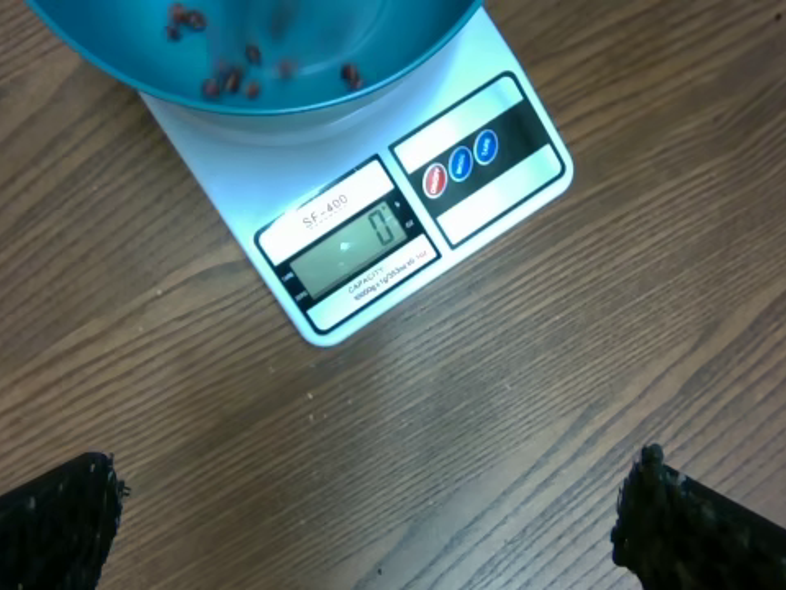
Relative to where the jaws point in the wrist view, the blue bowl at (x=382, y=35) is three inches up.
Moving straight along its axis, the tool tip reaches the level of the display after six inches.
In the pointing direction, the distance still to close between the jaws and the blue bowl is eight inches.
